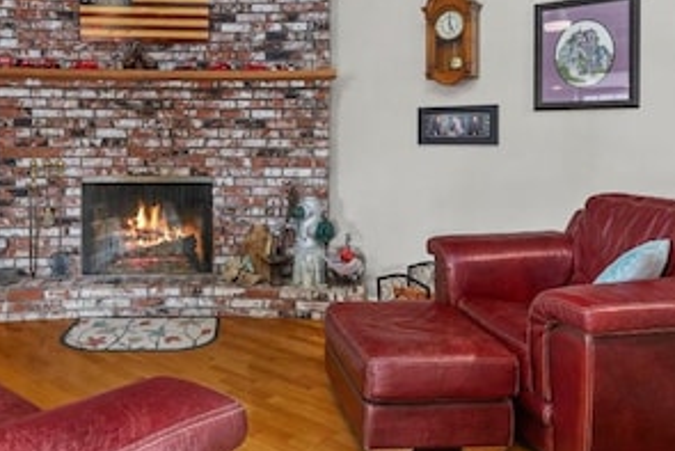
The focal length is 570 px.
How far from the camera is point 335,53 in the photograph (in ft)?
12.6

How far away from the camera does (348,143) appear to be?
3.86 m

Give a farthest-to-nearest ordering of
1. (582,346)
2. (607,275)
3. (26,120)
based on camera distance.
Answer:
(26,120) → (607,275) → (582,346)

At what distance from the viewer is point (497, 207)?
3431 millimetres

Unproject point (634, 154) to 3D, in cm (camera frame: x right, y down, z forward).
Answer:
(143, -38, 303)

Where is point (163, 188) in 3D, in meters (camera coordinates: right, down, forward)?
(-1.25, -0.27, 3.84)

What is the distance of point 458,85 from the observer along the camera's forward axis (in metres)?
3.43

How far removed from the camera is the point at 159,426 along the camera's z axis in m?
0.90

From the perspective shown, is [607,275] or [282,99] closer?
[607,275]

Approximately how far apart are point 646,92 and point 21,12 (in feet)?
12.3

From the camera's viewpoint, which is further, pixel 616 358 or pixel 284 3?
pixel 284 3

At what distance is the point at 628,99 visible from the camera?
9.83ft

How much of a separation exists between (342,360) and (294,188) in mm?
1756

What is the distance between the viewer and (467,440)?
2.18 meters

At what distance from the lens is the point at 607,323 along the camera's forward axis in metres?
1.88

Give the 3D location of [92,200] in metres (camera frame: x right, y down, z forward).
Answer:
(-1.73, -0.18, 3.75)

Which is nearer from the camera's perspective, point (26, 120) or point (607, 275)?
point (607, 275)

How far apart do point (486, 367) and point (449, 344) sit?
0.13 m

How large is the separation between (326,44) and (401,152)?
2.99 ft

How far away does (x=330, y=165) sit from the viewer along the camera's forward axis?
12.9 ft

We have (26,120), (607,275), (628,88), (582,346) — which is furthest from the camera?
(26,120)

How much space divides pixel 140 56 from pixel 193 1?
0.53 meters

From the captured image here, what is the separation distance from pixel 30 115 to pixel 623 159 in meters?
3.57
